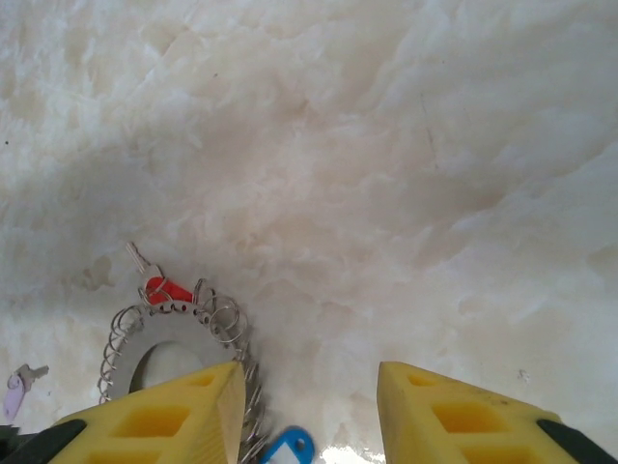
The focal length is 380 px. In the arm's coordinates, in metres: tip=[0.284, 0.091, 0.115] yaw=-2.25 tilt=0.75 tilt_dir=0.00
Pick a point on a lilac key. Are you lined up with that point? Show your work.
Lilac key: pixel (15, 393)
Going straight down, the gripper lands at: (421, 329)
Offset right in the image ≈ -0.389 m
Offset up in the image ≈ -0.084 m
Image right, in the arm's axes = (cos(yaw), sin(yaw)) = (cos(-2.25), sin(-2.25)) = (-0.628, -0.778)
Image up, in the arm's axes = (-sin(yaw), cos(yaw)) = (0.778, -0.628)
Move = offset right × image right + offset up × image up = -0.389 × (-0.628, -0.778) + (-0.084) × (0.778, -0.628) = (0.179, 0.355) m
Target = tip + move = (0.284, 0.091) + (0.179, 0.355) = (0.463, 0.446) m
Length of the move = √(0.179² + 0.355²) = 0.398 m
Lined up (within 0.02 m)? 0.398 ≥ 0.02, so no
